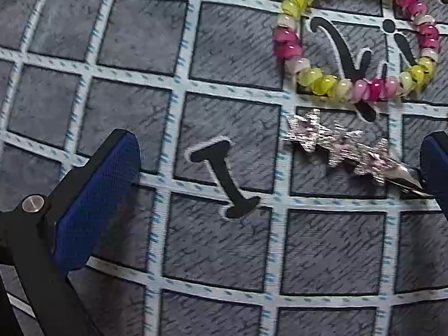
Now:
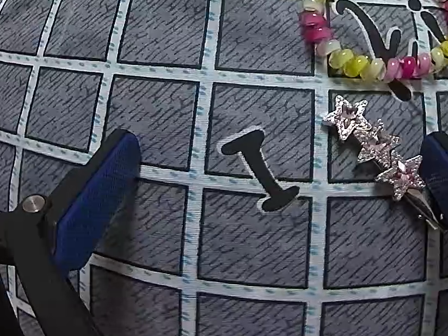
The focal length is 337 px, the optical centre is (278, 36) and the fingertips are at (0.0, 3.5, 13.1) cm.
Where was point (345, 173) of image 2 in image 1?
[306, 187]
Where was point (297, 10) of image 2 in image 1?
[271, 25]
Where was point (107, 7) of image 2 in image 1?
[89, 9]
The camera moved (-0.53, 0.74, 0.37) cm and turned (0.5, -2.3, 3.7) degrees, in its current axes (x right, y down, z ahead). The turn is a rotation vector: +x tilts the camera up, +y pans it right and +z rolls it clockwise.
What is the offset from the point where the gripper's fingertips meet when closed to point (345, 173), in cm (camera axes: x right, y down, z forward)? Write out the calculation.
In image 1: (306, 187)
Lens distortion: too large to triangulate
Depth ≈ 10.9 cm
Right of the camera ≈ 2.4 cm
Down from the camera ≈ 4.8 cm
Offset = (right, down, depth) - fingertips = (2.4, 4.8, 10.9) - (0.0, 3.5, 13.1) = (2.4, 1.3, -2.2) cm
Between the fingers? maybe
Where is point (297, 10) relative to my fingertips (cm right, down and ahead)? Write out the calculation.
In image 1: (271, 25)
Lens distortion: small
Corrected for the turn = (271, 25) rotated by (-0.5, 2.3, -3.7) degrees = (284, 28)
Parallax in y = 28 - 10 = 18 px
Pixels from centre = 28 - 36 = -8 px
Depth = (focal length × move down - pixels from centre × move ahead) / parallax = (337 × 0.74 - (-8) × 0.37) / 18 = (249.38 - (-2.96)) / 18 = 252.34 / 18 = 14.0 cm
Right of the camera = (x - centre x) × depth / focal length = (297 - 278) × 14.0 / 337 = 0.8 cm
Down from the camera = (y - centre y) × depth / focal length = (10 - 36) × 14.0 / 337 = -1.1 cm
Offset = (right, down, depth) - fingertips = (0.8, -1.1, 14.0) - (0.0, 3.5, 13.1) = (0.8, -4.6, 0.9) cm
Between the fingers? no
